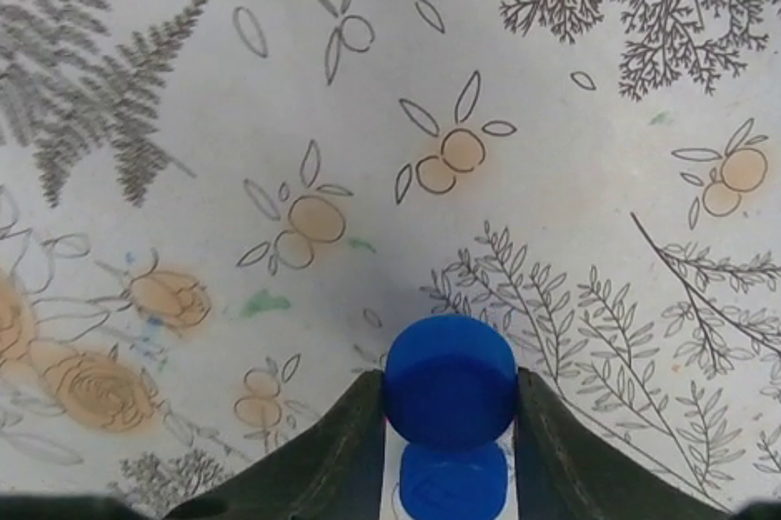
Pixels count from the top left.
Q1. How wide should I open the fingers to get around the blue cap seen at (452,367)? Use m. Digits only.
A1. 0.028

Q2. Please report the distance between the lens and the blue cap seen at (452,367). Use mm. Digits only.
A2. 136

